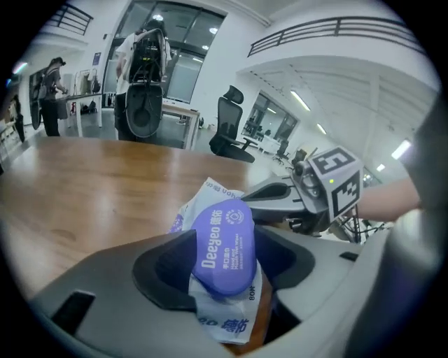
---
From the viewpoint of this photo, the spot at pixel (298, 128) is 4.825m away.
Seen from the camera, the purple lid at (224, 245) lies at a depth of 0.090m.
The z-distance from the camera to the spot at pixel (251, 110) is 3.774m.
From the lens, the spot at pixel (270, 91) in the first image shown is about 3.402m away.
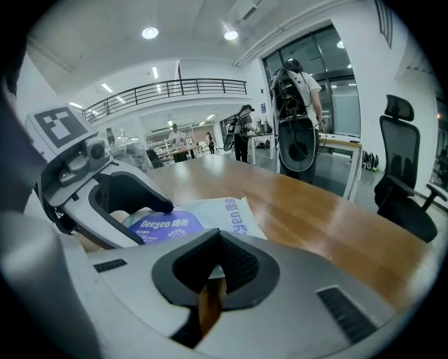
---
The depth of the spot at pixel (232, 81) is 3.859m.
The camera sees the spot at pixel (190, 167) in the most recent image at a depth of 0.537m.
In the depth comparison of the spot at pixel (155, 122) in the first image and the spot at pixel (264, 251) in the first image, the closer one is the spot at pixel (264, 251) in the first image.
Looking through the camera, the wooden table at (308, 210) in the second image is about 0.146m away.
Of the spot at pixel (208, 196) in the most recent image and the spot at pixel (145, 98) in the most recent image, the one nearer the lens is the spot at pixel (208, 196) in the most recent image.
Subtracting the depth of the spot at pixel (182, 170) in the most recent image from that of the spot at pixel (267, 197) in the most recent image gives -0.290m.
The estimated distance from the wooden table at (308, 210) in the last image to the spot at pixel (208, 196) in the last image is 0.205m.
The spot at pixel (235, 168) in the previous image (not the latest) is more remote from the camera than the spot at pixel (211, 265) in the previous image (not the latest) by 0.288m.
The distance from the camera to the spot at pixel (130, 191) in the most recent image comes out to 0.128m.
